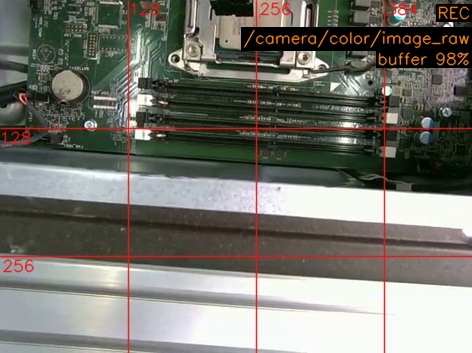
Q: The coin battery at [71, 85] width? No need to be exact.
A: 2 cm
